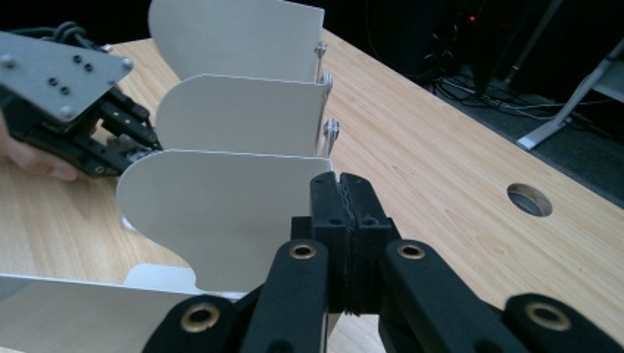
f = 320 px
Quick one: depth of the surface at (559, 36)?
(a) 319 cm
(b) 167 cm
(b)
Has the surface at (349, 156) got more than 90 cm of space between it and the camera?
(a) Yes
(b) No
(b)
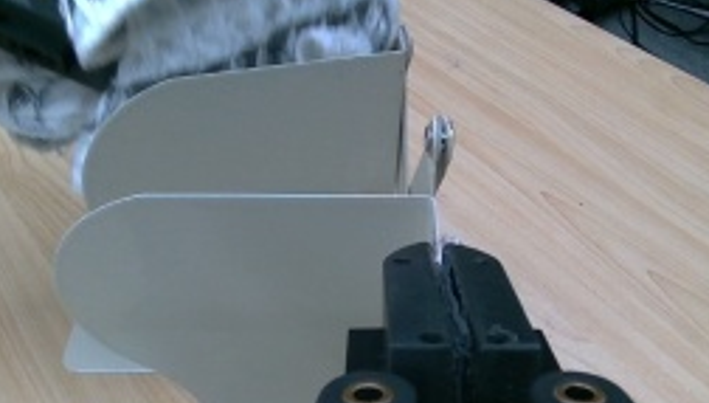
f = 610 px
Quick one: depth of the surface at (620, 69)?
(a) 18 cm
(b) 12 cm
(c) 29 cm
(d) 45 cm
(d)
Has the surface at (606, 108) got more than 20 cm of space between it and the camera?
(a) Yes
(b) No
(a)
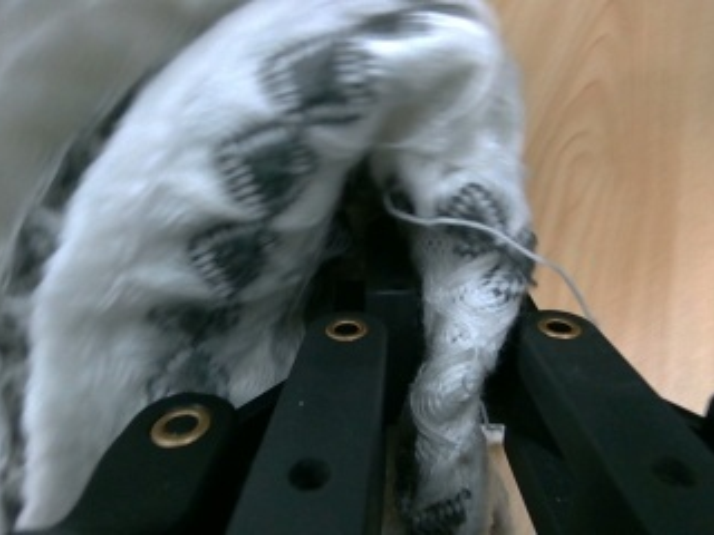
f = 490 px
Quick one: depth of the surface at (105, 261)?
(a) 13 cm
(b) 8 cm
(b)
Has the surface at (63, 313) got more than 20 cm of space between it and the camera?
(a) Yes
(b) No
(b)
